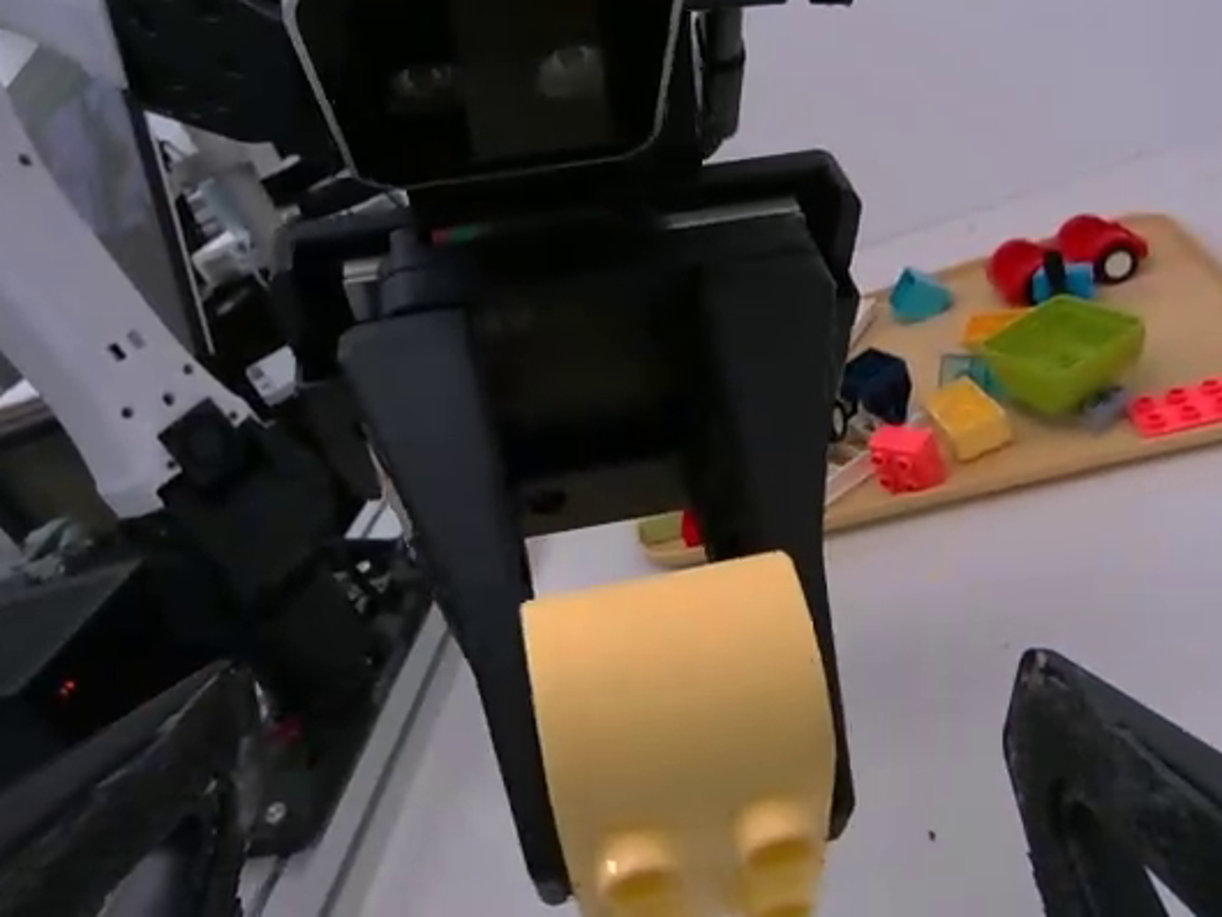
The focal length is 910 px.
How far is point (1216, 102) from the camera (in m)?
0.731
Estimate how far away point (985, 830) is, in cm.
8.2
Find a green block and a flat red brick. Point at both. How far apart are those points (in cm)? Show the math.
Green block: at (1066, 356), depth ≈ 50.9 cm
Flat red brick: at (1206, 400), depth ≈ 45.8 cm
Offset across the image ≈ 5.4 cm
Depth offset = 50.9 - 45.8 = 5.1 cm
Straight-line distance = √(offset across the image² + depth offset²) = √(5.4² + 5.1²) = 7.4 cm
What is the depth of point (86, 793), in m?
0.064
